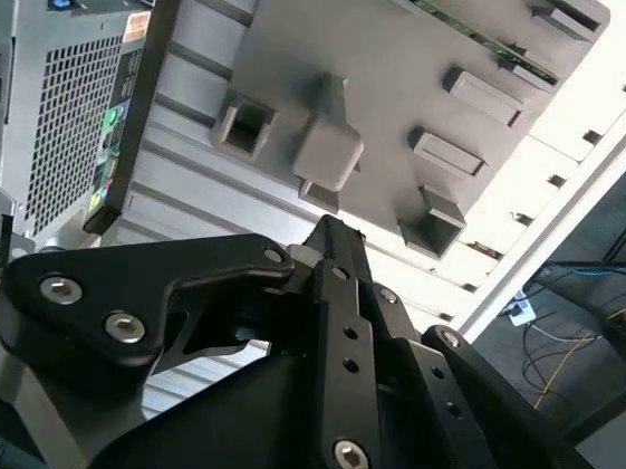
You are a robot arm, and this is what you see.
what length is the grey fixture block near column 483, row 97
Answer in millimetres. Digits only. 58
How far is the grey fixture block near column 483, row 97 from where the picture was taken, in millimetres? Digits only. 313
